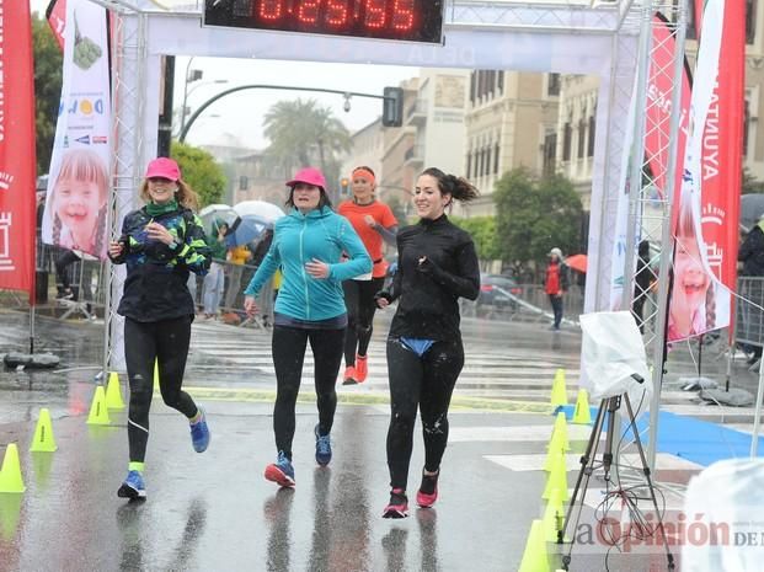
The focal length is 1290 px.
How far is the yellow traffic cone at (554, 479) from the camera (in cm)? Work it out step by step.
Opposite edges: (562, 454), (562, 499)
Actual span ≈ 27.6 cm
Span in pixels = 499 - 454 = 45 px
Depth = focal length · actual span / span in pixels = 1290 · 27.6 / 45 = 791.2 cm
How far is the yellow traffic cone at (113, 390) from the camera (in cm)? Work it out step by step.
Opposite edges: (111, 371), (116, 409)
Actual span ≈ 34.4 cm
Span in pixels = √((116 - 111)² + (409 - 371)²) = 38 px
Depth = focal length · actual span / span in pixels = 1290 · 34.4 / 38 = 1167.8 cm
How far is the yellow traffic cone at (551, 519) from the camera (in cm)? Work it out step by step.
Opposite edges: (558, 491), (547, 540)
Actual span ≈ 26.5 cm
Span in pixels = √((558 - 547)² + (540 - 491)²) = 50 px
Depth = focal length · actual span / span in pixels = 1290 · 26.5 / 50 = 683.7 cm
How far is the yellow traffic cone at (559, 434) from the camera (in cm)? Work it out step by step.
Opposite edges: (562, 412), (558, 447)
Actual span ≈ 24.8 cm
Span in pixels = √((562 - 558)² + (447 - 412)²) = 35 px
Depth = focal length · actual span / span in pixels = 1290 · 24.8 / 35 = 914.1 cm
